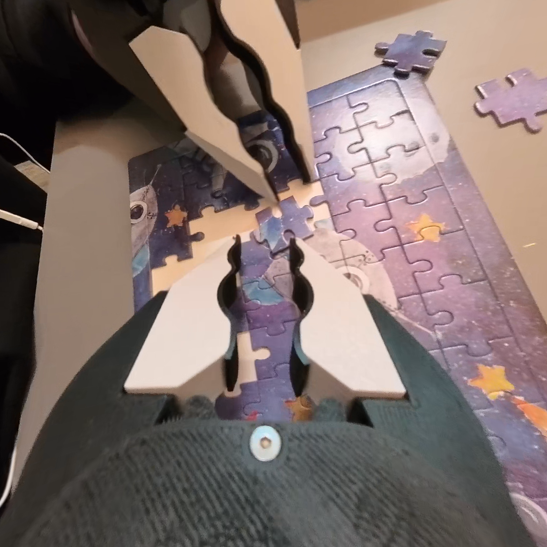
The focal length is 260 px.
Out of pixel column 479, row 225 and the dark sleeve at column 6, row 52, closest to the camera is pixel column 479, row 225.
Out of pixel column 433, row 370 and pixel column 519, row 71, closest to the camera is pixel column 433, row 370.
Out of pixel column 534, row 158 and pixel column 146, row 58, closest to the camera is pixel column 146, row 58.
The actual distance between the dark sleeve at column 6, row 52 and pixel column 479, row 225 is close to 0.353 metres.
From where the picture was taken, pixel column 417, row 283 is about 0.137 metres away.
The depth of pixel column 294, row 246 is 0.125 metres.
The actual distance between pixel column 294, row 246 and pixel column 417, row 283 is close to 0.068 metres.
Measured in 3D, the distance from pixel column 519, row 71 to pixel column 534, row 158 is 0.056 metres.
